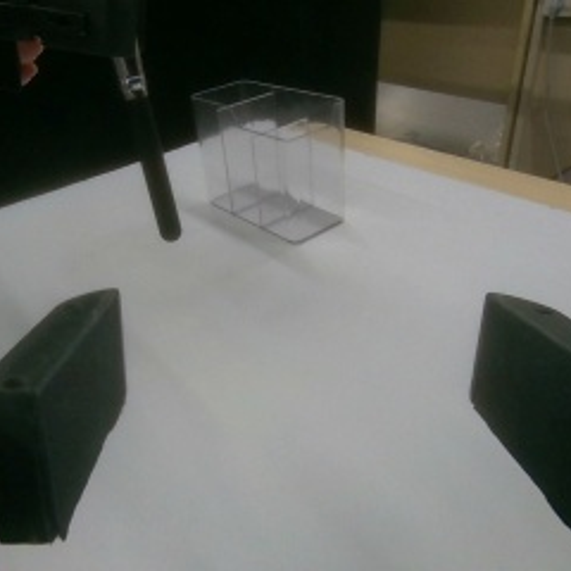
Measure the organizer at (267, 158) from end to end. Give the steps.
Real size ≈ 12.9 cm
Opposite edges: (267, 84), (267, 231)
Size in pixels = 231 − 84 = 147 px
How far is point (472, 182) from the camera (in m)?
0.529
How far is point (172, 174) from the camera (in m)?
0.561
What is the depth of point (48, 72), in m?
0.947
